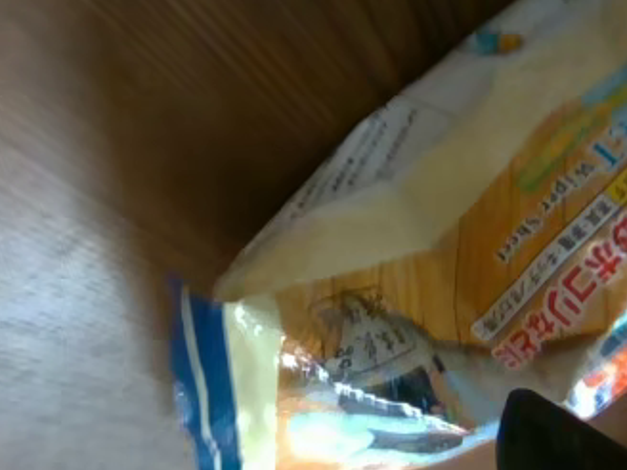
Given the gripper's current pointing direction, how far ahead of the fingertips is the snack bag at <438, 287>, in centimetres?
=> Approx. 5.1cm.
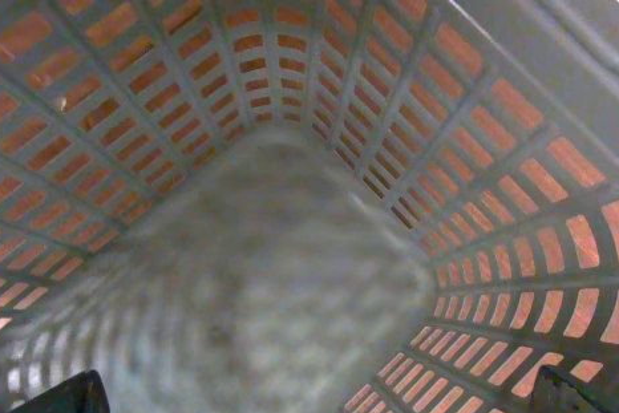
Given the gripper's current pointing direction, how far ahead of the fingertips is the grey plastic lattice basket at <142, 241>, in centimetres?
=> Approx. 27.0cm.
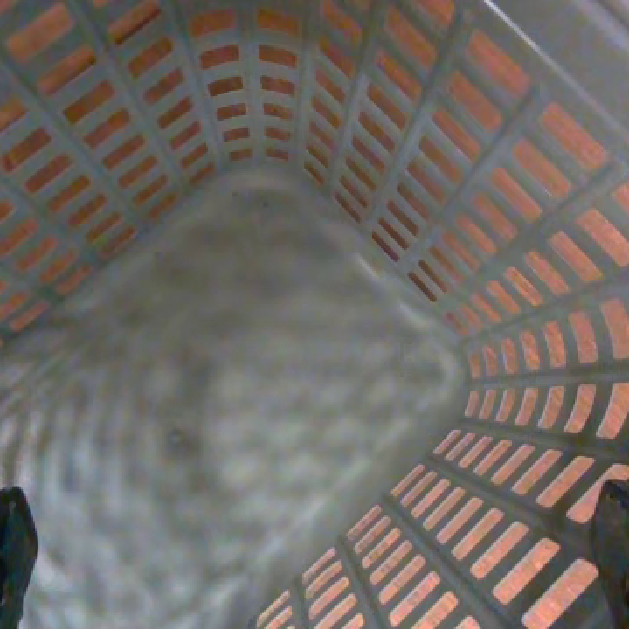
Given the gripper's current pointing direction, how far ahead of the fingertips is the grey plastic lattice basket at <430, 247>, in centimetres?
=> Approx. 23.7cm.
